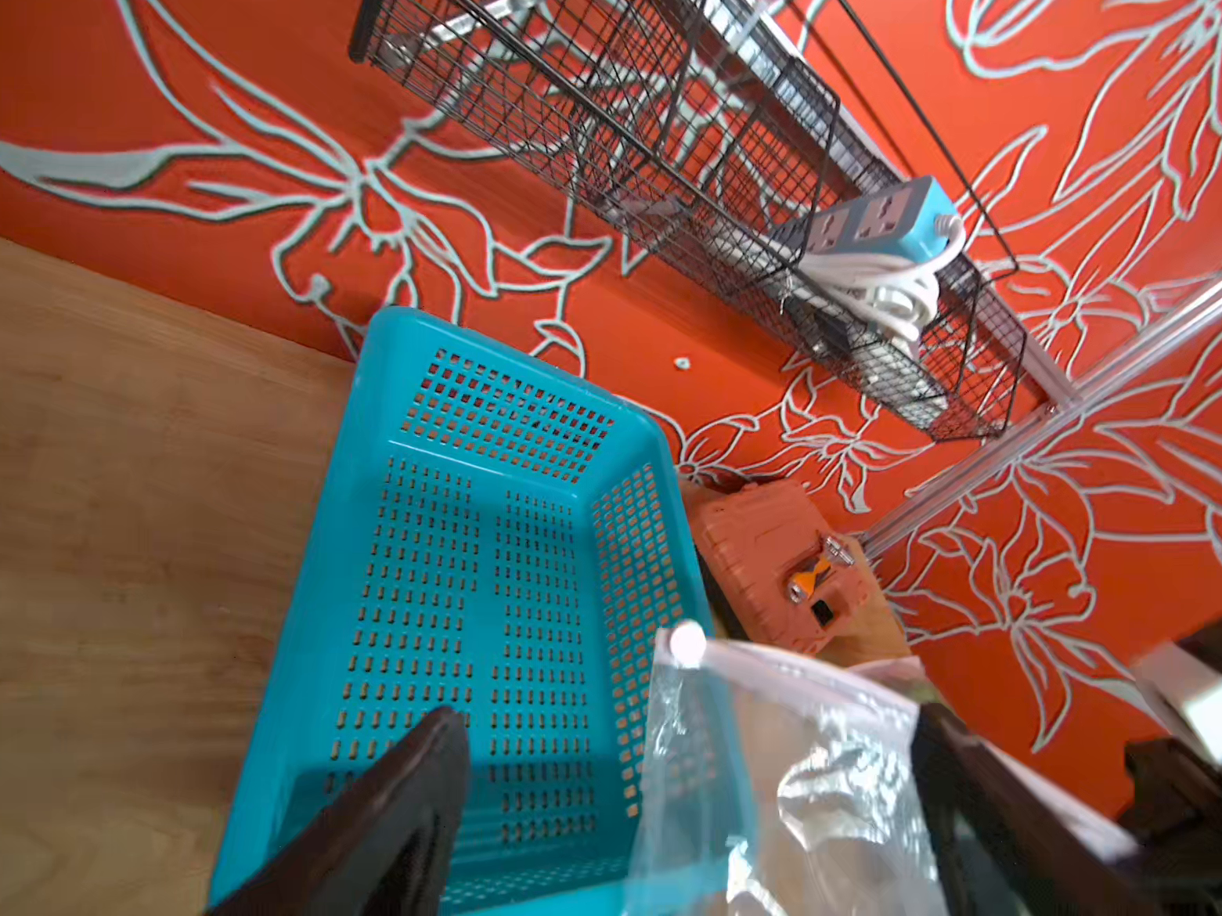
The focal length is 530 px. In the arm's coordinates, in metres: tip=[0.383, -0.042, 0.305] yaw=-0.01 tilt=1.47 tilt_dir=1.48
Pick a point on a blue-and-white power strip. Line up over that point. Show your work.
Blue-and-white power strip: at (879, 221)
Going straight down, the gripper lands: below the picture
Offset right in the picture ≈ 0.095 m
Offset up in the picture ≈ 0.302 m
Picture right, in the arm's axes = (cos(yaw), sin(yaw)) = (cos(-0.01), sin(-0.01)) = (1.000, -0.010)
Picture up, in the arm's axes = (-sin(yaw), cos(yaw)) = (0.010, 1.000)
Move = offset right · picture right + offset up · picture up = 0.095 · (1.000, -0.010) + 0.302 · (0.010, 1.000) = (0.098, 0.301) m
Target = tip + move = (0.383, -0.042) + (0.098, 0.301) = (0.481, 0.259) m
Distance to move = √(0.098² + 0.301²) = 0.317 m
Lined up before moving (within 0.02 m)? 0.317 ≥ 0.02, so no
